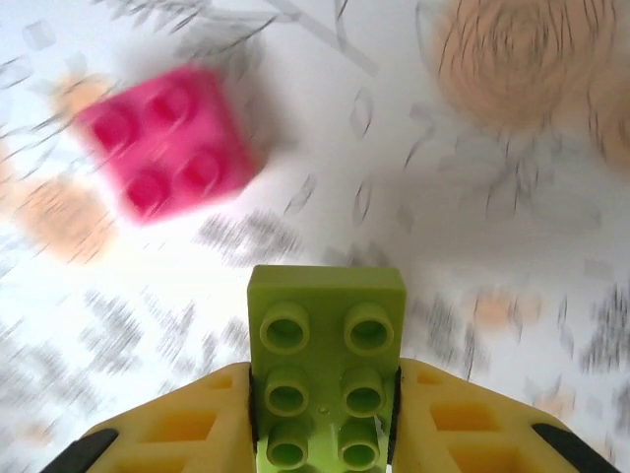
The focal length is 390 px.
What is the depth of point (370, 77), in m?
0.10
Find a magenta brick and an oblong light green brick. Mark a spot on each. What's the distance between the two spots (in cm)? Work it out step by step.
Magenta brick: at (167, 142), depth ≈ 9.2 cm
Oblong light green brick: at (327, 350), depth ≈ 8.0 cm
Gap across the image ≈ 6.0 cm
Depth gap = 9.2 - 8.0 = 1.2 cm
Straight-line distance = √(gap across the image² + depth gap²) = √(6.0² + 1.2²) = 6.1 cm
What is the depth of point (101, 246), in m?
0.12
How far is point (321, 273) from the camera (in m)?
0.08
